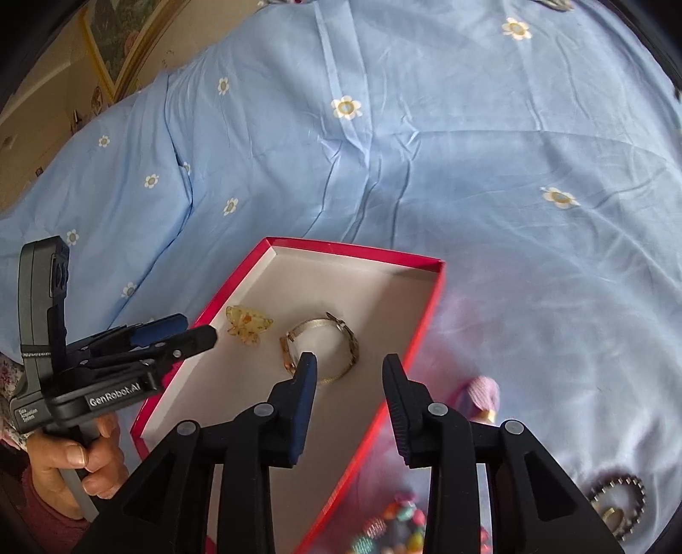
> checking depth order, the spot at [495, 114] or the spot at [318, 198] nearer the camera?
the spot at [495, 114]
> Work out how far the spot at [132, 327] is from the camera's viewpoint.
0.168 m
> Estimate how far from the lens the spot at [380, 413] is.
0.139 m
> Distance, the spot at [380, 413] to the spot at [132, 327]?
0.209 m
